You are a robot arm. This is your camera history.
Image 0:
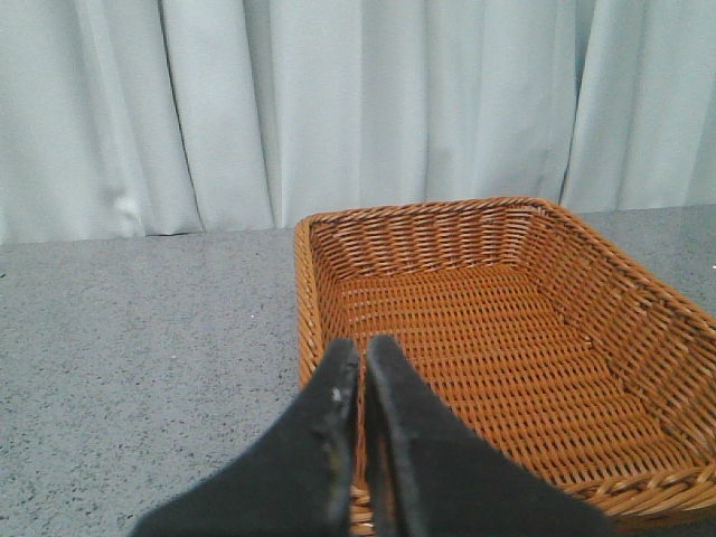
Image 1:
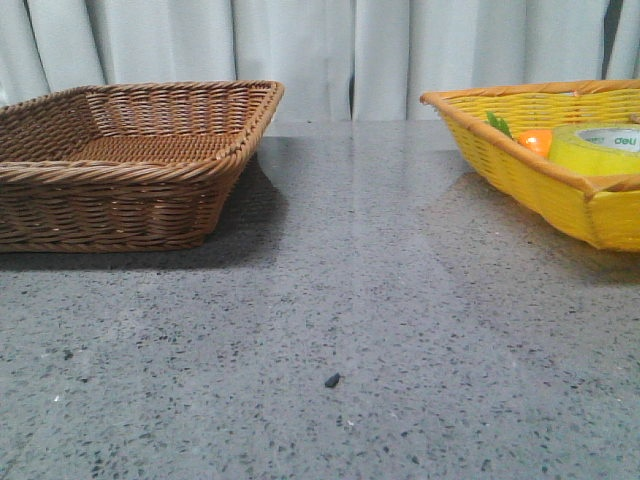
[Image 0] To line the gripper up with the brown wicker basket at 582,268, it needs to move 18 centimeters right.
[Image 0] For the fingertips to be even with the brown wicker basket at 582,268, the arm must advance 30 centimeters.
